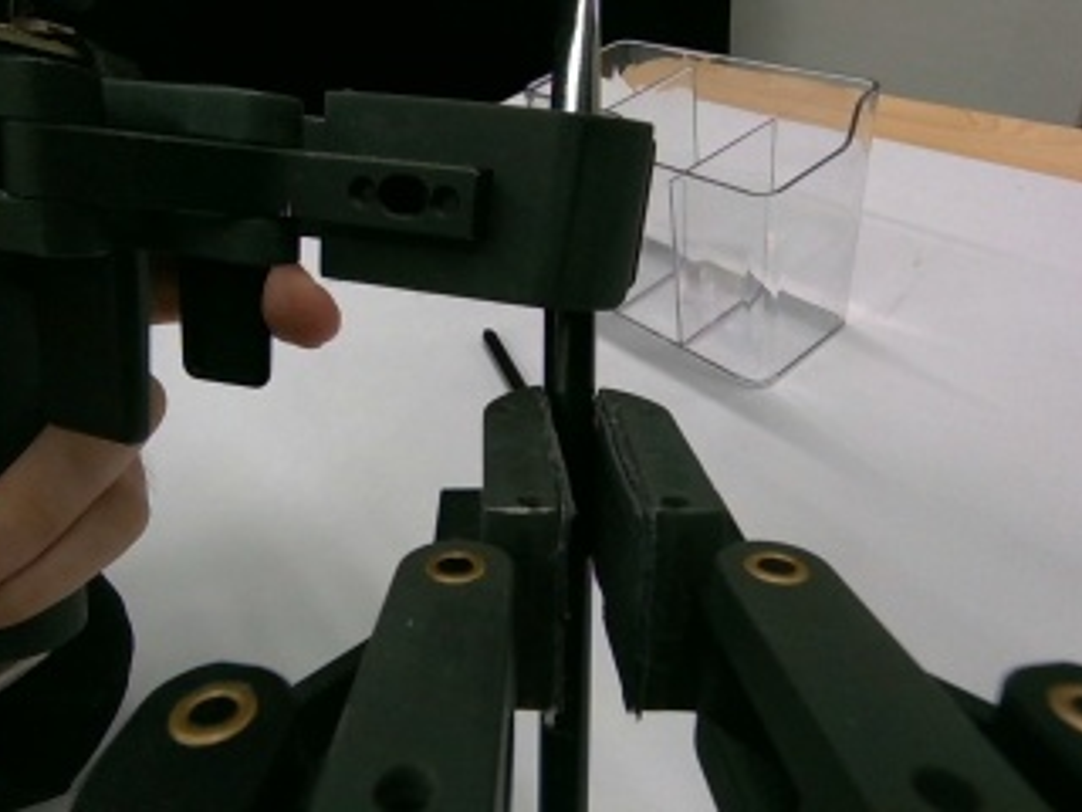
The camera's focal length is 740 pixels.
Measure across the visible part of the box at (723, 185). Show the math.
Actual span ≈ 11.8 cm
Edges: (699, 357), (742, 59)
Apparent span = √((742 - 699)² + (357 - 59)²) = 301 px
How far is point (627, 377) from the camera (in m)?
0.32
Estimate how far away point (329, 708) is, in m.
0.06
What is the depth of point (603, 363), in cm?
32.7
